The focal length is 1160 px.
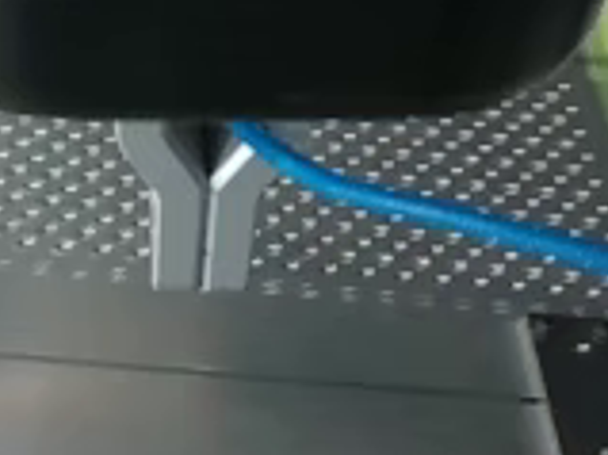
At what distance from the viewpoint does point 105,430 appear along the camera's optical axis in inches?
20.89

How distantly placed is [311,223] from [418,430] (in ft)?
0.427

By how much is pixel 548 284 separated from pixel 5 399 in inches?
11.60

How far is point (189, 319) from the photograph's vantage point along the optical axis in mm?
580

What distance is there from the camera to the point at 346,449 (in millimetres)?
553

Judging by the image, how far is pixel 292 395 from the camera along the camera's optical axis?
0.565 metres

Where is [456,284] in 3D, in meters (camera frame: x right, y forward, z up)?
(0.079, 0.633, -0.030)

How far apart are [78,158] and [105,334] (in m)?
0.118

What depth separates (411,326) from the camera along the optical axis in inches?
23.95

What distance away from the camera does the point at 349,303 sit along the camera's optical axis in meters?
0.610

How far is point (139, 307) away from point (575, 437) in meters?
0.216

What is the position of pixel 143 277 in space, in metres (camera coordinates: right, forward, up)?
(-0.082, 0.591, -0.026)

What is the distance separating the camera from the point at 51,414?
0.529 meters

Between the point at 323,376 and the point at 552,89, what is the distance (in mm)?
277

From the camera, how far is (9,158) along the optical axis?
2.044 feet

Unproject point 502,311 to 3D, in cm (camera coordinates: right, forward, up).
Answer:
(10.1, 62.8, -4.3)

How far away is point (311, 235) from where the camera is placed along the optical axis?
633mm

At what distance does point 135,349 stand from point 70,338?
32mm
